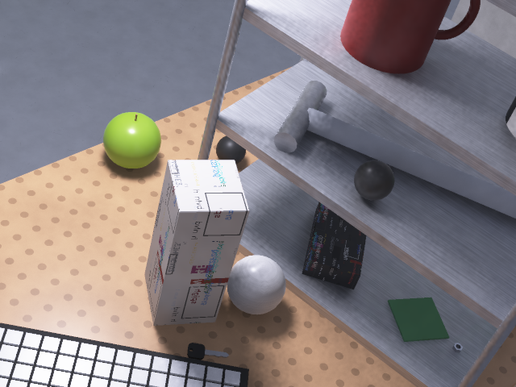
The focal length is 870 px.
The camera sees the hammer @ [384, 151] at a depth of 967 mm.
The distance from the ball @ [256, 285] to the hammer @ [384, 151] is 204 mm.
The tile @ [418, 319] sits 1027 mm from the camera.
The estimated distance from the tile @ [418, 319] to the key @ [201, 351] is 263 mm.
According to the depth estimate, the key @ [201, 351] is 944 mm from the camera.
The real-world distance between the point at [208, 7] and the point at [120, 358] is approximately 2027 mm.
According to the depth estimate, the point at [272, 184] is 1139 mm from the camera.
